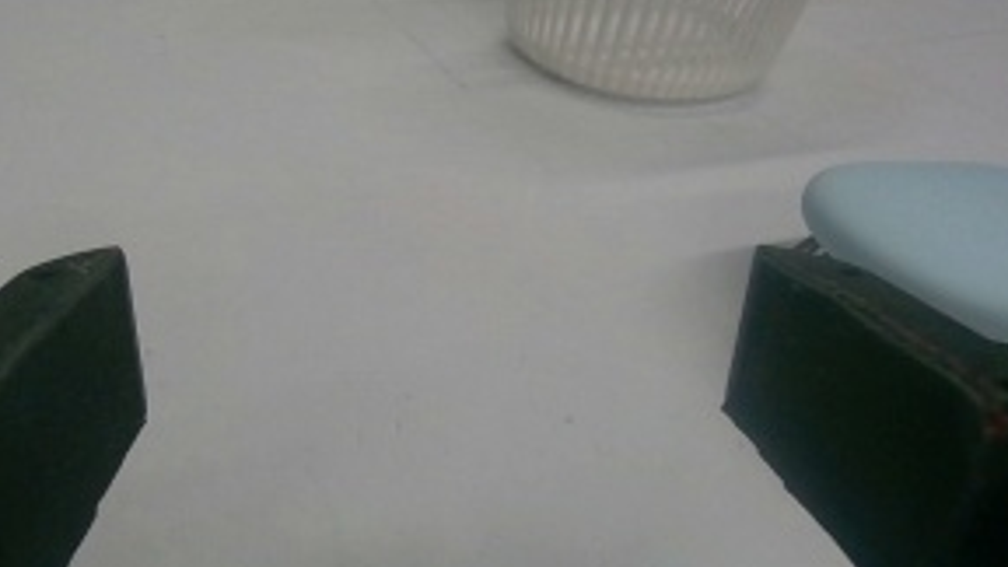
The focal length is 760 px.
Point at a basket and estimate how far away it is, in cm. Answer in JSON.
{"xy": [663, 8], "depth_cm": 29.4}
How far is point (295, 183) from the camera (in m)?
0.252
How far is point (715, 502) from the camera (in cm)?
17.6
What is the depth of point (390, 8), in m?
0.375
